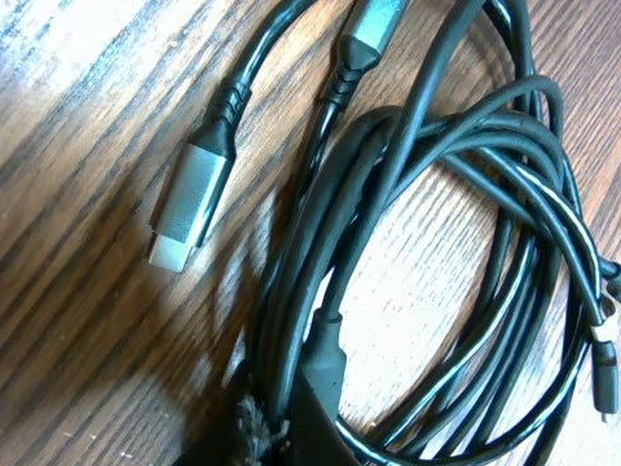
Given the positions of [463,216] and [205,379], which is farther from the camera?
[463,216]

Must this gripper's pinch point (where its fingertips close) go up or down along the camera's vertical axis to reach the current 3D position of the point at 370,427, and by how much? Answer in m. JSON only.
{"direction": "down", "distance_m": 0.030}

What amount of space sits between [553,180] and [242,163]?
0.314ft

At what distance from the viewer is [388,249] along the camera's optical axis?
0.414ft

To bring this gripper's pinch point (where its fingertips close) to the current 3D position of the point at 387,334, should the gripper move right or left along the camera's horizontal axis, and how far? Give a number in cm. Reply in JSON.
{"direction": "right", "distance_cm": 3.2}

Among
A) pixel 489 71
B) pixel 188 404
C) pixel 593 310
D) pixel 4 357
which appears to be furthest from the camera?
pixel 593 310

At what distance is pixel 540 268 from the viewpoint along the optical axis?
0.155 metres

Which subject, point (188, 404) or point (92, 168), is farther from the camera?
point (188, 404)

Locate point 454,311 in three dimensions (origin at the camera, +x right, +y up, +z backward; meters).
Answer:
(0.048, -0.027, -0.146)

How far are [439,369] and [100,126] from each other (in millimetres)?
127

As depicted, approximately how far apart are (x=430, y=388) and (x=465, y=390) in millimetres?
18

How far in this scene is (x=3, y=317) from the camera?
80mm

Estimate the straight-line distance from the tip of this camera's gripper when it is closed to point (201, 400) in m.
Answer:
0.024

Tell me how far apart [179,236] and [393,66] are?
0.072 metres

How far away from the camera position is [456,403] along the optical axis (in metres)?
0.150

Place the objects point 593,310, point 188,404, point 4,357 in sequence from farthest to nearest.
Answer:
1. point 593,310
2. point 188,404
3. point 4,357

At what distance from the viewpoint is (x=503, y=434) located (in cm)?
15.9

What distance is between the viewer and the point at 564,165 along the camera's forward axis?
0.138 metres

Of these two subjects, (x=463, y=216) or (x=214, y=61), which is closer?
(x=214, y=61)

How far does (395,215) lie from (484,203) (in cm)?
3.7

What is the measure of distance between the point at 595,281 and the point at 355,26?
0.400 feet

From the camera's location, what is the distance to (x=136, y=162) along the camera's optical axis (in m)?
0.087

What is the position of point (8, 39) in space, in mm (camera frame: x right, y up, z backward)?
(-55, 35, -72)

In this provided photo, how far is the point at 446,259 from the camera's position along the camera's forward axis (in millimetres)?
139

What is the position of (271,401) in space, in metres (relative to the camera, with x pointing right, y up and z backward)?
(-0.008, -0.032, -0.079)

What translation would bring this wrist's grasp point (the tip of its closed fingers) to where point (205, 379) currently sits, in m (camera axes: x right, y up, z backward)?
(-0.018, -0.004, -0.011)

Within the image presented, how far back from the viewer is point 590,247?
146mm
